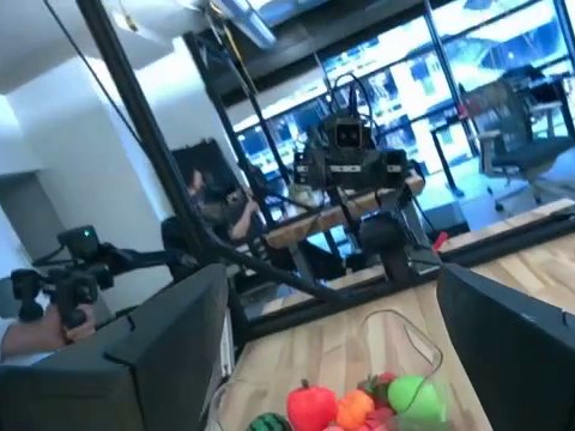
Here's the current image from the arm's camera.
<question>how far from the red fruit at column 312, row 400 are the gripper tips right now
(in centimetres)</question>
<answer>38.7</answer>
